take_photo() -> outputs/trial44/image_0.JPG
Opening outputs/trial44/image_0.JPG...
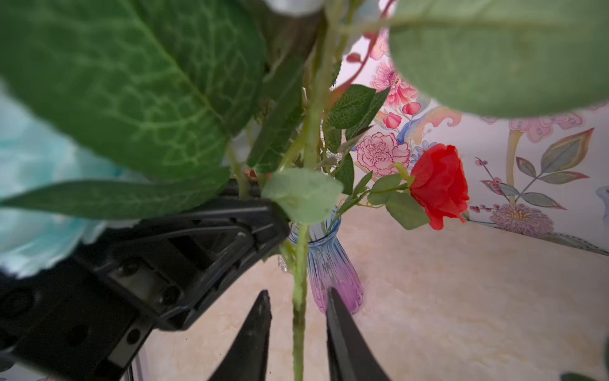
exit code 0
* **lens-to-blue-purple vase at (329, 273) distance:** 39.8 centimeters
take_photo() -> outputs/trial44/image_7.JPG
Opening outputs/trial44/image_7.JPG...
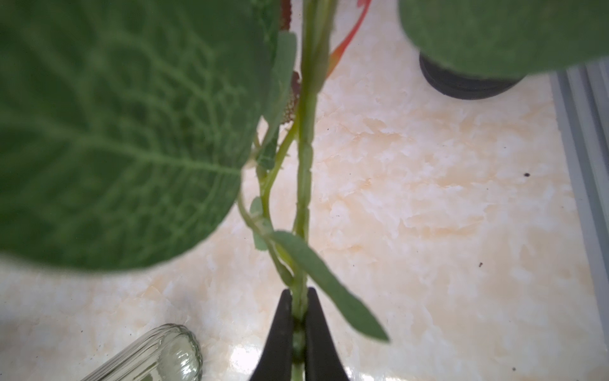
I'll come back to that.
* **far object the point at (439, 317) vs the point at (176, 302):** the point at (176, 302)
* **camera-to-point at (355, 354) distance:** 24.2 centimeters
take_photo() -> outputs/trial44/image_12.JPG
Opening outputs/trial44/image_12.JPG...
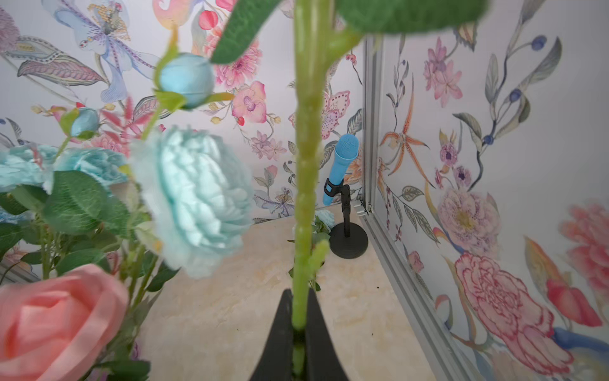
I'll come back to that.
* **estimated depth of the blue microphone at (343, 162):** 44.6 centimeters
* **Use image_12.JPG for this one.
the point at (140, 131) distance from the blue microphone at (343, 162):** 49.8 centimeters
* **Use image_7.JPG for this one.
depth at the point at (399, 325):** 23.3 centimeters
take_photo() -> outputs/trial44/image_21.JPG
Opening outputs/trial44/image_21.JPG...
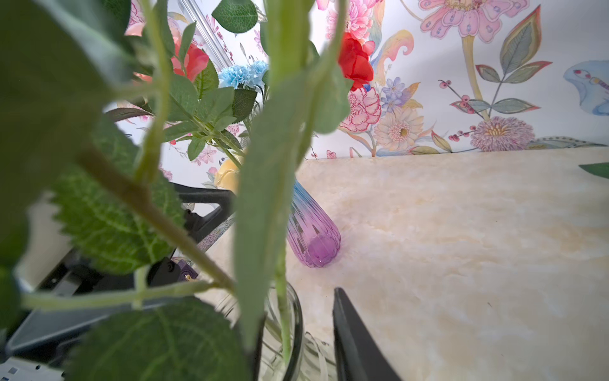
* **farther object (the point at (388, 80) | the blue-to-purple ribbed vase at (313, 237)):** the point at (388, 80)
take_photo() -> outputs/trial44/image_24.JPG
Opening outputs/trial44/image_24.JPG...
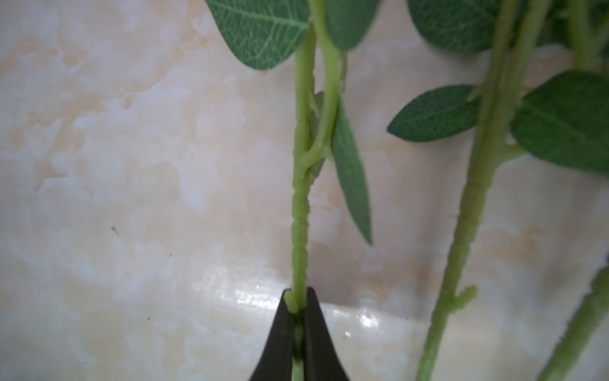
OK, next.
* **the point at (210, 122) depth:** 9.5 centimeters
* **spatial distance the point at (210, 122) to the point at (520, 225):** 12.9 centimeters
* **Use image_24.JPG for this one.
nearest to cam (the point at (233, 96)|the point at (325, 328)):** the point at (325, 328)
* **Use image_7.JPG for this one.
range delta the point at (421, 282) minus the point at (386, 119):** -3.5 centimeters
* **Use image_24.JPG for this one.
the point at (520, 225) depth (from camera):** 7.9 centimeters
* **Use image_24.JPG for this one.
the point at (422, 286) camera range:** 8.9 centimeters
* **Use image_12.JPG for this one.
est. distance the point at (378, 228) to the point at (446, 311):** 25.8 centimeters
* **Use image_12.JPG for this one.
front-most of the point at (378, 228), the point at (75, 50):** the point at (75, 50)
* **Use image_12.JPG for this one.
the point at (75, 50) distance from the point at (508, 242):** 81.4 centimeters
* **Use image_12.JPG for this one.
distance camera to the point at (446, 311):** 46.2 centimeters
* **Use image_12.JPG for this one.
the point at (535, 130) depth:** 23.0 centimeters
